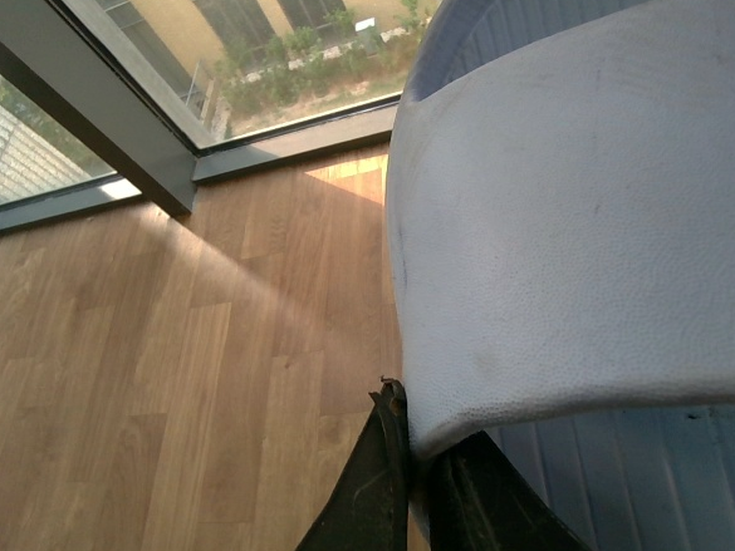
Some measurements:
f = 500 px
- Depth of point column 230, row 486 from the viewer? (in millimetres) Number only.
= 743
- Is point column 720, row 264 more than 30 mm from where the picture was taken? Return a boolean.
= True
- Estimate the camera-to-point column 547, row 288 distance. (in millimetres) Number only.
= 70
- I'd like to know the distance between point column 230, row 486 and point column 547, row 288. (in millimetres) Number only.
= 779
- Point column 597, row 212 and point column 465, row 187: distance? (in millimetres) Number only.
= 23
